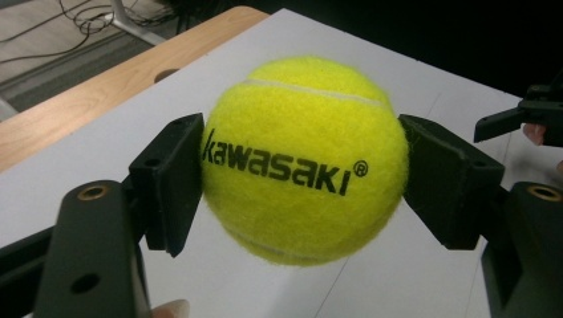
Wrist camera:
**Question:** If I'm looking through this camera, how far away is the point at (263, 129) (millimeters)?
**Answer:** 85 mm or so.

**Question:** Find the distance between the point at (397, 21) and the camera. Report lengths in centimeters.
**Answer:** The camera is 91 cm from the point at (397, 21).

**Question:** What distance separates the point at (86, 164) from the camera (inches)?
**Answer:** Roughly 11 in.

